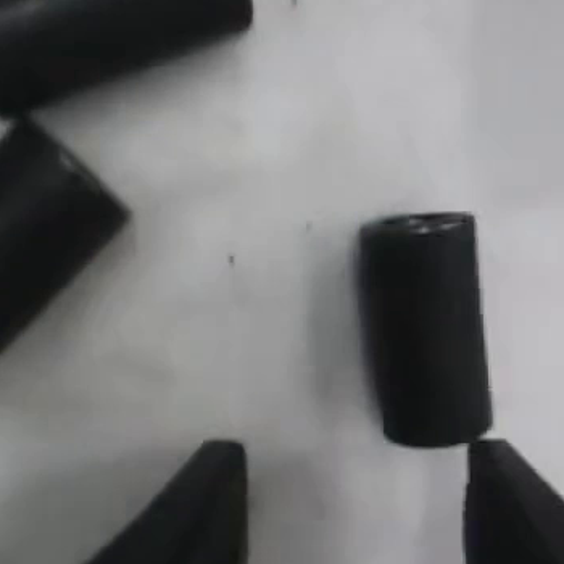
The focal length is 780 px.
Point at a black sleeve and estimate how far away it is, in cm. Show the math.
Position in the image: (427, 327)
Edge pixels: (361, 336), (481, 326)
Size in the image = sqrt((481 - 361)**2 + (336 - 326)**2) = 120 px
True size ~ 2.0 cm
Depth = focal length * true size / size in the image = 780 * 2.0 / 120 = 13.0 cm
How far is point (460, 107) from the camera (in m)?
0.132
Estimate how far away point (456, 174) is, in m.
0.134
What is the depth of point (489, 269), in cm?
13.9
